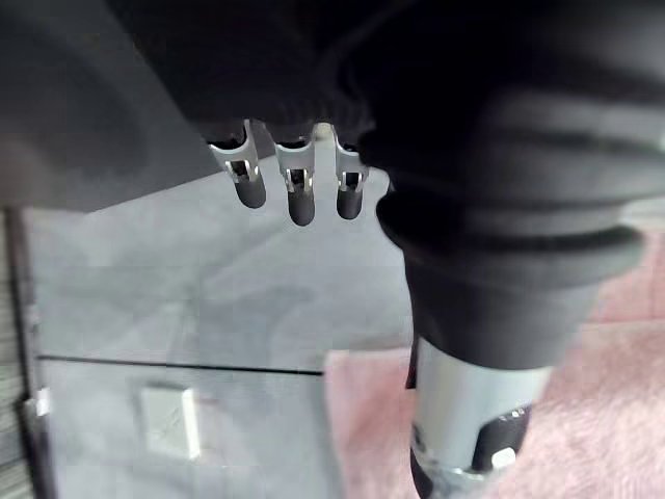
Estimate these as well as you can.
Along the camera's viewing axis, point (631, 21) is 3.9 cm out.
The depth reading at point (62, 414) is 56.5 cm.
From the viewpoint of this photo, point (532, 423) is 19.2 cm away.
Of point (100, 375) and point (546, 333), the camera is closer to point (546, 333).
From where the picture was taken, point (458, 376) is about 8.1 cm away.
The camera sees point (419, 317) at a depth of 8.5 cm.
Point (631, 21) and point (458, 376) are 7.5 cm apart.
